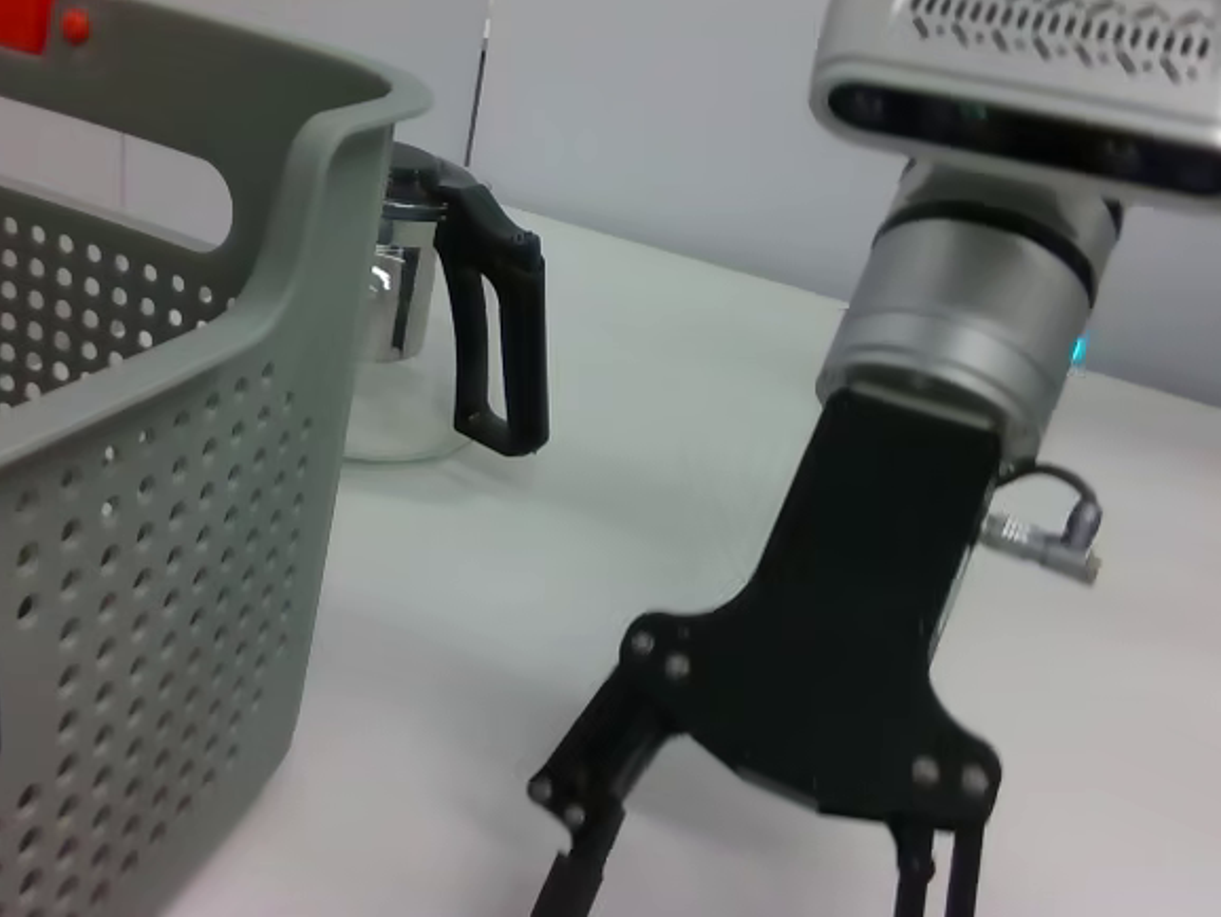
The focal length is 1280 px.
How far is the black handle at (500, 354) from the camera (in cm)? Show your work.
Physical size: about 10.9 cm
Edge pixels: (483, 187), (511, 456)
Size in the image = sqrt((511 - 483)^2 + (456 - 187)^2) = 270 px
Depth = focal length * physical size / size in the image = 1280 * 10.9 / 270 = 51.7 cm
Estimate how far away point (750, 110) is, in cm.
86.2
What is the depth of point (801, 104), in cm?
85.1
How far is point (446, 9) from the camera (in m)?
0.851
